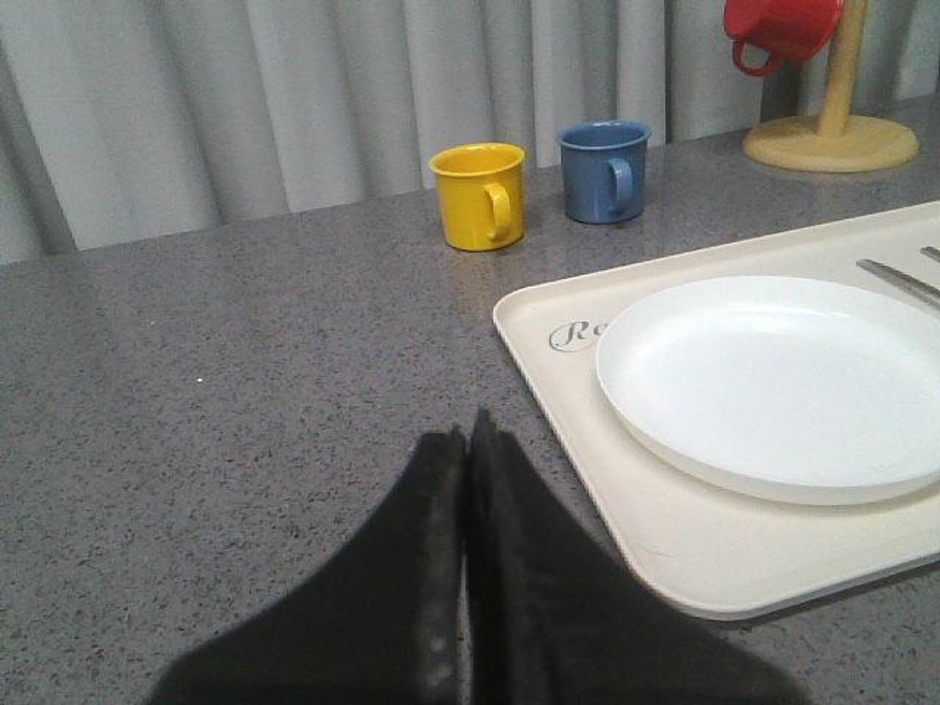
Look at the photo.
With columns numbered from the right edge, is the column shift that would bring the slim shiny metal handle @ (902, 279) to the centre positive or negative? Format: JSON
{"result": "positive"}
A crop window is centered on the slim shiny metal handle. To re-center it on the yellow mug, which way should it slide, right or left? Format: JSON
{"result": "left"}
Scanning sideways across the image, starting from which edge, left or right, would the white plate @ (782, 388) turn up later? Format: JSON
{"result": "left"}
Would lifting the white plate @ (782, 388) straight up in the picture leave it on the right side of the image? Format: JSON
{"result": "yes"}
